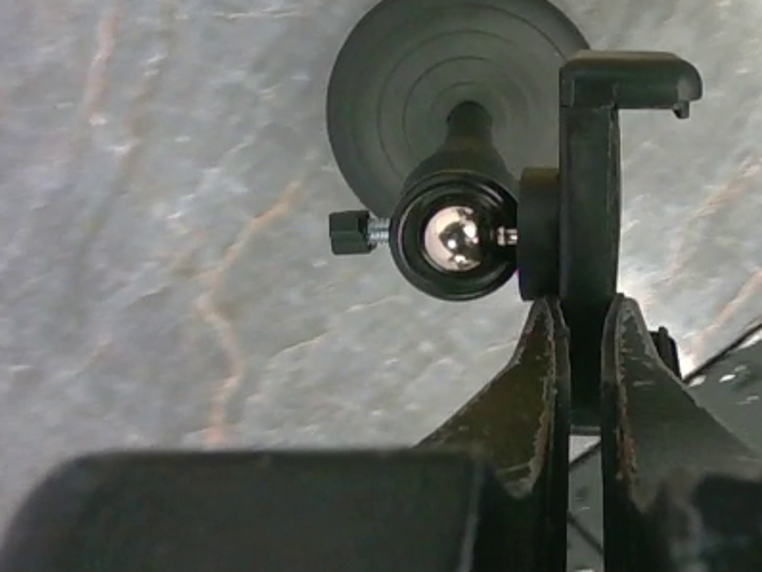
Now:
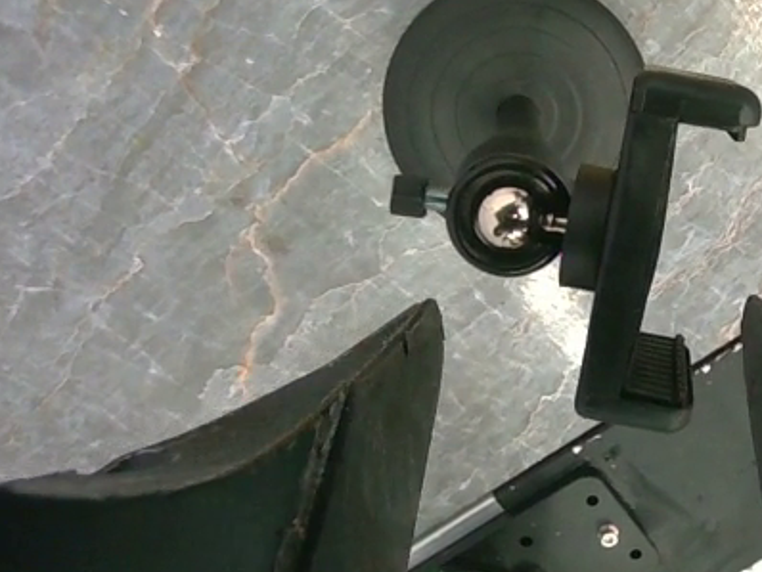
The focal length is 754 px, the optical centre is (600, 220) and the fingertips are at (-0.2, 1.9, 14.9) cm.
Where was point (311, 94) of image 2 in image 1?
[242, 164]
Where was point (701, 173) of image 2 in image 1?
[634, 206]
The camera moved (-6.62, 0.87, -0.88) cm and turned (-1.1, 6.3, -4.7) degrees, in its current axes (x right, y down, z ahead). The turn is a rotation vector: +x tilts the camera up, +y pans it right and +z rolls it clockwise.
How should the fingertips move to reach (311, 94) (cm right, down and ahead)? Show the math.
In image 1: (242, 164)
Lens distortion: small
Without the rotation = (242, 164) rotated by (1.1, -6.3, 4.7) degrees = (141, 111)
Parallax in x = 141 - 311 = -170 px
Pixels from centre = 141 - 600 = -459 px
Depth = (focal length × move right - pixels from centre × move ahead) / parallax = (754 × (-6.62) - (-459) × (-0.88)) / (-170) = (-4991.48 - 403.92) / (-170) = -5395.4 / (-170) = 31.7 cm
Right of the camera = (x - centre x) × depth / focal length = (311 - 600) × 31.7 / 754 = -12.2 cm
Down from the camera = (y - centre y) × depth / focal length = (94 - 220) × 31.7 / 754 = -5.3 cm
From the fingertips = (right, down, depth) - fingertips = (-12.2, -5.3, 31.7) - (-0.2, 1.9, 14.9) = (-12.0, -7.2, 16.8) cm
Between the fingers? no
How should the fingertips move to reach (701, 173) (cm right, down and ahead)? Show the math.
In image 1: (634, 206)
Lens distortion: small
Without the rotation = (634, 206) rotated by (1.1, -6.3, 4.7) degrees = (553, 191)
Parallax in x = 553 - 701 = -148 px
Pixels from centre = 553 - 600 = -47 px
Depth = (focal length × move right - pixels from centre × move ahead) / parallax = (754 × (-6.62) - (-47) × (-0.88)) / (-148) = (-4991.48 - 41.36) / (-148) = -5032.84 / (-148) = 34.0 cm
Right of the camera = (x - centre x) × depth / focal length = (701 - 600) × 34.0 / 754 = 4.6 cm
Down from the camera = (y - centre y) × depth / focal length = (173 - 220) × 34.0 / 754 = -2.1 cm
From the fingertips = (right, down, depth) - fingertips = (4.6, -2.1, 34.0) - (-0.2, 1.9, 14.9) = (4.8, -4.0, 19.1) cm
Between the fingers? no
